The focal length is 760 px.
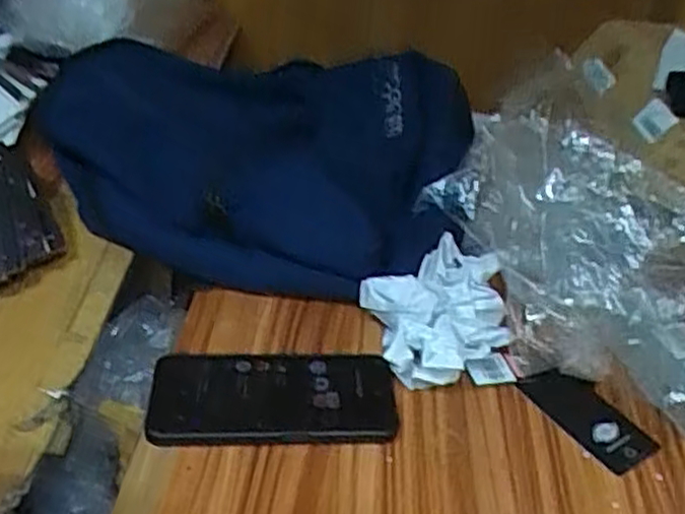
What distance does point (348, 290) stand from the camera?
2.031ft

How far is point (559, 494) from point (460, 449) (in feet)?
0.231

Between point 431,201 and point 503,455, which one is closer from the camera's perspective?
point 503,455

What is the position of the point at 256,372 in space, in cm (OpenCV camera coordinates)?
(-6.2, 8.3, 54.9)

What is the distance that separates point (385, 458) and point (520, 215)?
8.67 inches

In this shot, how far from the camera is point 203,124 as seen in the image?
76.4 centimetres

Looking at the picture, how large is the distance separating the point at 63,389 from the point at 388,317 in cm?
24.3

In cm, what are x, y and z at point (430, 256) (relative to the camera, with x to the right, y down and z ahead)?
(7.2, 0.0, 62.2)

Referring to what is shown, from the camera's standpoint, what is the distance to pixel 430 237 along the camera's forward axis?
2.032 ft

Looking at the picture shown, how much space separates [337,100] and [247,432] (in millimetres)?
404

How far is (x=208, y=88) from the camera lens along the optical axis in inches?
31.40

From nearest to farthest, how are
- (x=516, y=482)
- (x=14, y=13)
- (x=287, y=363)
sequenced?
(x=516, y=482) < (x=287, y=363) < (x=14, y=13)

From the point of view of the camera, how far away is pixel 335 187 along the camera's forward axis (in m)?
0.664

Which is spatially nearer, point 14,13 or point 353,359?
point 353,359

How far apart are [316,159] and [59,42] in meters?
0.386

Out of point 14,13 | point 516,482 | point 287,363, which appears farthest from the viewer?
point 14,13

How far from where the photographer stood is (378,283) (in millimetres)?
594

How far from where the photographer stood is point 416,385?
0.561m

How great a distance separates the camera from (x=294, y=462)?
0.508 m

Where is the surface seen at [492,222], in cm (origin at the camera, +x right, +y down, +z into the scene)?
(12.1, -2.7, 61.3)

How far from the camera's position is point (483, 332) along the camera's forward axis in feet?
1.928

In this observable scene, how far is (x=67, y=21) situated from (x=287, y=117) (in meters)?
0.316
